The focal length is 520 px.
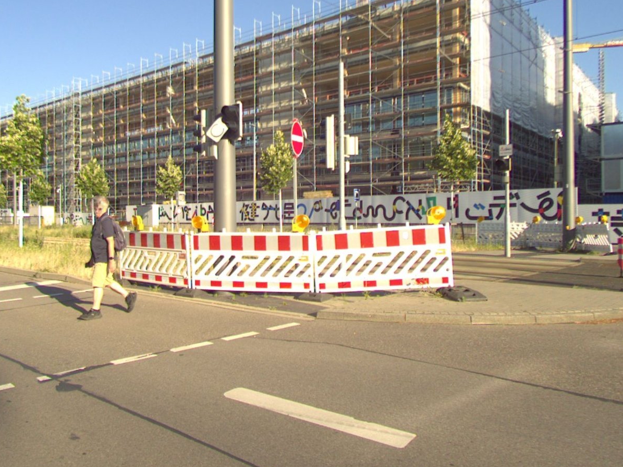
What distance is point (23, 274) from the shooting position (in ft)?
38.4

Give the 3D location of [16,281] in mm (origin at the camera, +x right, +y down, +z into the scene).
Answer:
(-6622, 1072, 11023)

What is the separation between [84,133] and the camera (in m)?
75.1

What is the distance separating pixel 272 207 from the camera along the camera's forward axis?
155 feet

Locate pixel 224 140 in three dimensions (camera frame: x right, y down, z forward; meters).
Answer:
(-9.95, -10.33, 58.22)

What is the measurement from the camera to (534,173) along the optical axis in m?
62.3

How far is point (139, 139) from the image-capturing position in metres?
68.7

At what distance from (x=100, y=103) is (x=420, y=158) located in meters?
50.3

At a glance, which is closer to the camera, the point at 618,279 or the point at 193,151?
the point at 618,279

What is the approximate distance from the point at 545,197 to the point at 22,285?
28940 mm

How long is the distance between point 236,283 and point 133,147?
218ft

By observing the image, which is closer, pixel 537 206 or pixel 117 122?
pixel 537 206

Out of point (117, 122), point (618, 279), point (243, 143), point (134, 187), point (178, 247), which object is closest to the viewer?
point (178, 247)

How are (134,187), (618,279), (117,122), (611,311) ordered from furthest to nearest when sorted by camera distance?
(117,122), (134,187), (618,279), (611,311)

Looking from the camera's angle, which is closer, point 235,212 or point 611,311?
point 611,311

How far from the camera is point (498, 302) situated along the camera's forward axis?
24.7ft

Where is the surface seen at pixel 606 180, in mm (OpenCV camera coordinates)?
(24117, -4348, 46497)

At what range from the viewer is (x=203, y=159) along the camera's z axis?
198 ft

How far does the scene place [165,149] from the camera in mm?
64791

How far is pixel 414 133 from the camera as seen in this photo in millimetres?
47409

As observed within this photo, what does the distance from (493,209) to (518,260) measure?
18484mm

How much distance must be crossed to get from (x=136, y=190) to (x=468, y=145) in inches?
2195

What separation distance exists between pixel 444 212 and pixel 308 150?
20925 millimetres
